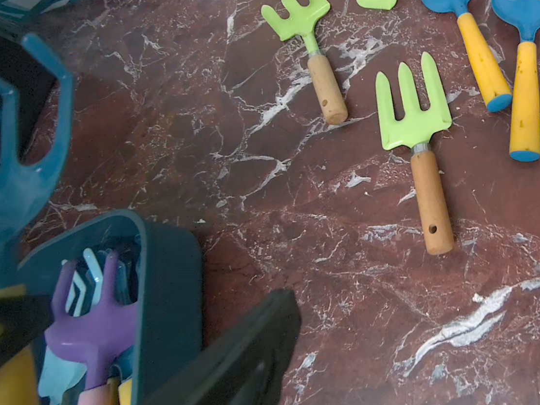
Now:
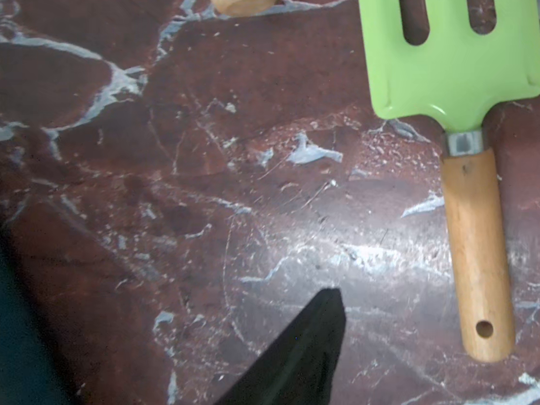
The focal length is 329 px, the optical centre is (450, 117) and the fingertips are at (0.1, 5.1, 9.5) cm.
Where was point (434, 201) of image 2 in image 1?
[413, 191]
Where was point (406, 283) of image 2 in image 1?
[402, 243]
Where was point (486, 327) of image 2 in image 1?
[433, 228]
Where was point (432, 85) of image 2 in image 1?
[405, 132]
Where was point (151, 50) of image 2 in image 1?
[294, 150]
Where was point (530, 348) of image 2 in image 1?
[475, 273]
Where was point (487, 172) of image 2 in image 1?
[429, 158]
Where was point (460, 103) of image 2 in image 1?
[417, 136]
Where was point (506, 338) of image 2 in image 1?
[444, 235]
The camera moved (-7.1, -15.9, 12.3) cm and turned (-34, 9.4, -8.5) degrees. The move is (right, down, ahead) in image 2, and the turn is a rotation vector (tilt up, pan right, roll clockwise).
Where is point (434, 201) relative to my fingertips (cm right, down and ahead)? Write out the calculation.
Same point in image 1: (413, 191)
Lens distortion: small
With the camera's turn undone = (413, 191) rotated by (34, -9.4, 8.5) degrees = (356, -24)
Shift in y = -24 - 201 = -225 px
Pixels from centre = -24 - 117 = -141 px
Depth = (focal length · move down - pixels from centre · move ahead) / shift = (329 · (-15.9) - (-141) · 12.3) / (-225) = (-5231.1 - (-1734.3)) / (-225) = -3496.8 / (-225) = 15.5 cm
Right of the camera ≈ -0.7 cm
Down from the camera ≈ 3.7 cm
Offset = (right, down, depth) - fingertips = (-0.7, 3.7, 15.5) - (0.1, 5.1, 9.5) = (-0.8, -1.4, 6.0) cm
Between the fingers? no
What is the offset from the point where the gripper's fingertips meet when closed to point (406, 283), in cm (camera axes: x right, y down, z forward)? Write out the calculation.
Same point in image 1: (402, 243)
Lens distortion: small
With the camera's turn undone = (402, 243) rotated by (34, -9.4, 8.5) degrees = (343, 29)
Shift in y = 29 - 283 = -254 px
Pixels from centre = 29 - 117 = -88 px
Depth = (focal length · move down - pixels from centre · move ahead) / shift = (329 · (-15.9) - (-88) · 12.3) / (-254) = (-5231.1 - (-1082.4)) / (-254) = -4148.7 / (-254) = 16.3 cm
Right of the camera ≈ -2.1 cm
Down from the camera ≈ 7.7 cm
Offset = (right, down, depth) - fingertips = (-2.1, 7.7, 16.3) - (0.1, 5.1, 9.5) = (-2.2, 2.6, 6.8) cm
Between the fingers? no
